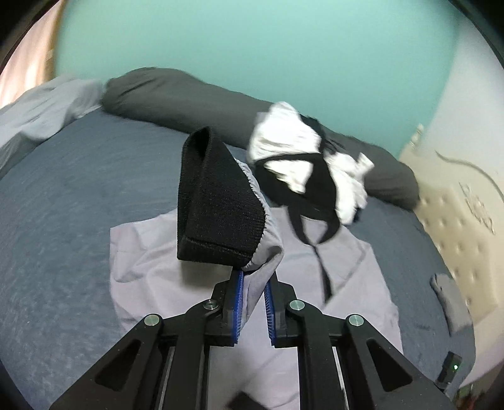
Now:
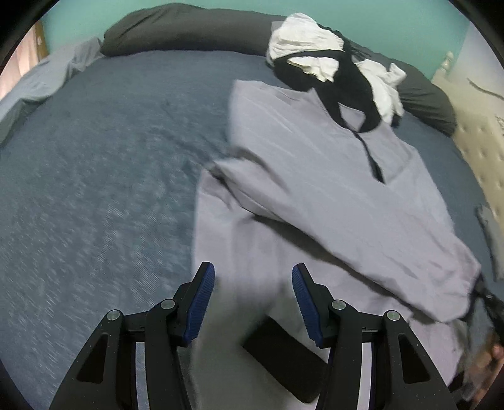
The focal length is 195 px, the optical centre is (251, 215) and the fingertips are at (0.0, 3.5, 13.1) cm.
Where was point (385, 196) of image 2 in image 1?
[330, 307]
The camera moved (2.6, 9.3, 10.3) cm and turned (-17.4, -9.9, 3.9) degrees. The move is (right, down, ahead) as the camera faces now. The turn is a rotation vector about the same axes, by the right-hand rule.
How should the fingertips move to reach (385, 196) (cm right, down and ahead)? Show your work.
Same point in image 1: (330, 307)
Lens distortion: too large to triangulate
Estimated depth ≈ 23.3 cm
Right of the camera ≈ 19.3 cm
Down from the camera ≈ -2.8 cm
From the fingertips = (right, down, depth) - fingertips = (19.3, -2.8, 23.3) - (0.0, 3.5, 13.1) = (19.3, -6.3, 10.2) cm
Would closing now pinch that exact spot? no
